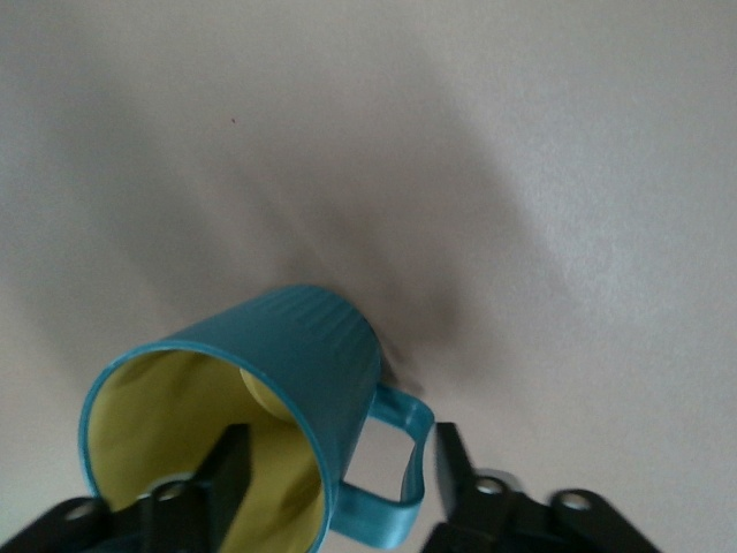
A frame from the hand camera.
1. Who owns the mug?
The photo doesn't show who it belongs to, so I can't tell.
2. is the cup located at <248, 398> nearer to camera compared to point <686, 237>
No
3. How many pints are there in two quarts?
Four pints
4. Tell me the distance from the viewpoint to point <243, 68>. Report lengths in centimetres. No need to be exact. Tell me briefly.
19 centimetres or so.
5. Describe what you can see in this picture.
A blue mug with a yellow inside lies tilted on a plain pale surface, with two black gripper fingers reaching in from the bottom edge.
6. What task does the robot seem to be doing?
Grasping or moving a mug
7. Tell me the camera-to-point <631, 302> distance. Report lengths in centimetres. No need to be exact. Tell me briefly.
The depth is 18 centimetres.
